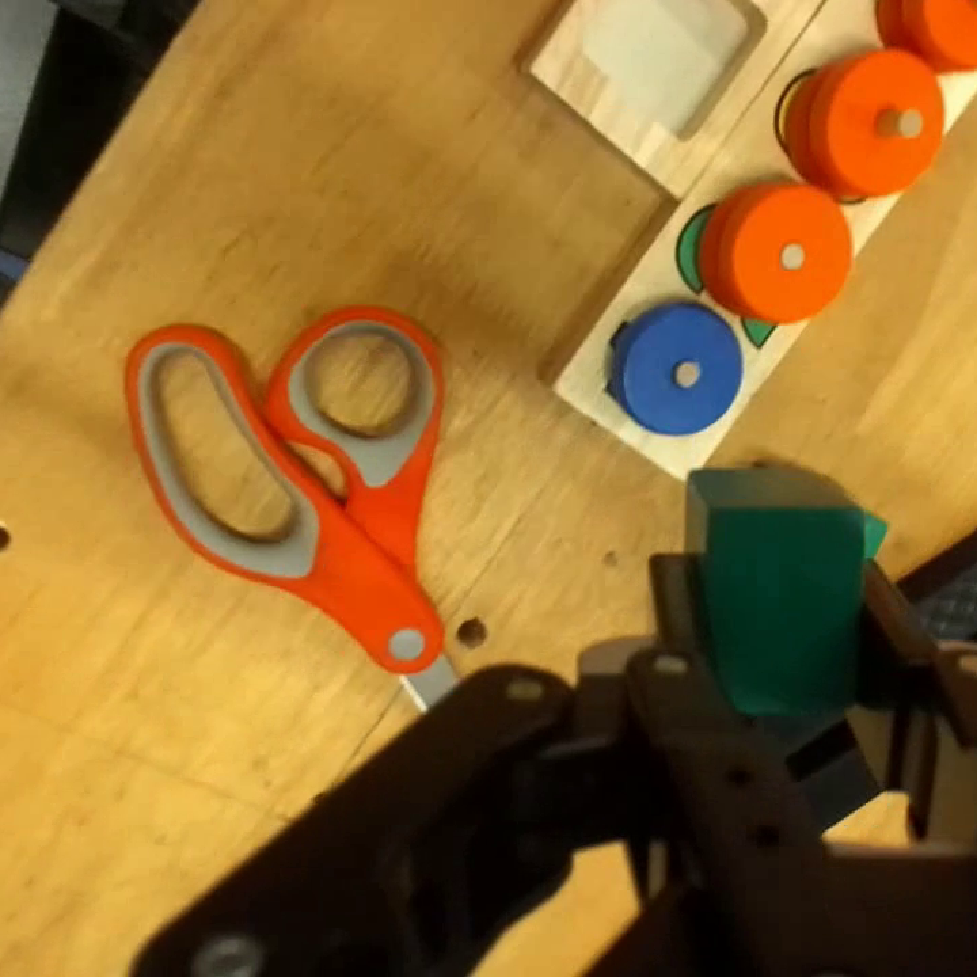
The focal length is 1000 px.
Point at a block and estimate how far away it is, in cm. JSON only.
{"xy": [780, 599], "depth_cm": 15.4}
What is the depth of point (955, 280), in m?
0.32
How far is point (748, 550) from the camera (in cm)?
15.3
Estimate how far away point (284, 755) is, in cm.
29.8
